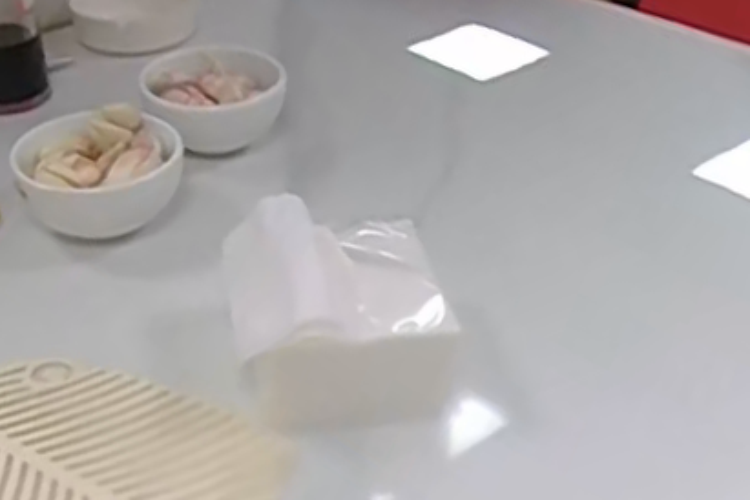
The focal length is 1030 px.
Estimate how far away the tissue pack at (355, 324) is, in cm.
48.8
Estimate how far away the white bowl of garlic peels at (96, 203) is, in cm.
60.8
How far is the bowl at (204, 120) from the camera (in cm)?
70.4
